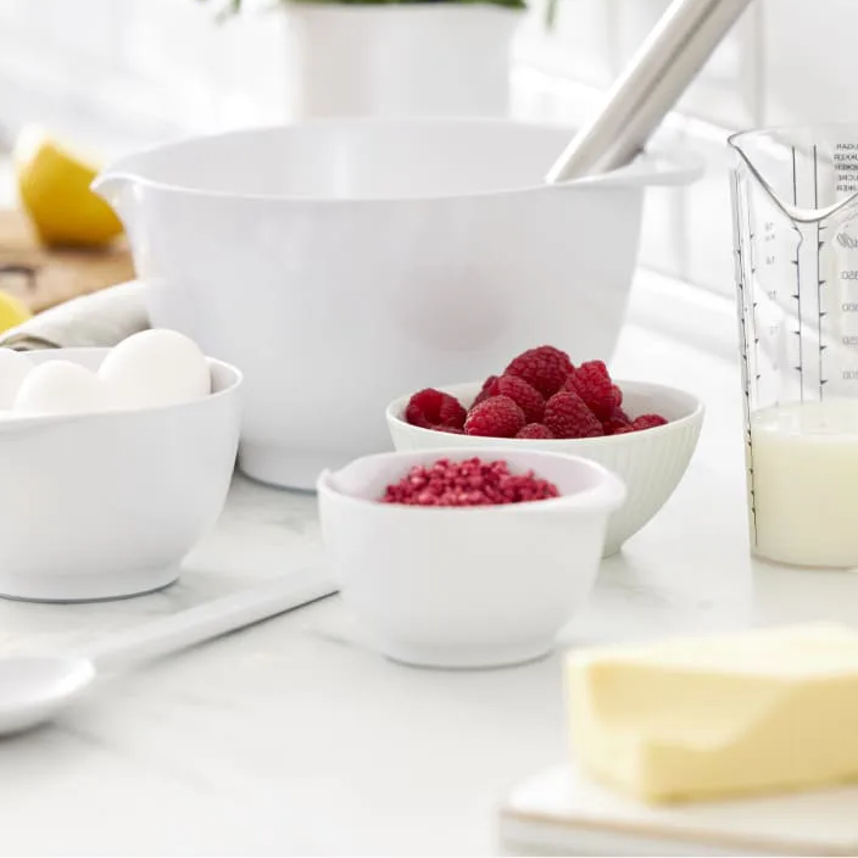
[request] Give the depth of the white mixing bowl @ (373, 266) relative to the camera. Reply in plain English.
[reply] That's 1269 mm.
[request] Give the depth of the small white bowl @ (74, 488) relative to the camera. Reply in plain English.
[reply] That's 1157 mm.
[request] Give the depth of the ribbed white bowl @ (617, 453) relative to the camera. Reply in plain English.
[reply] That's 1173 mm.
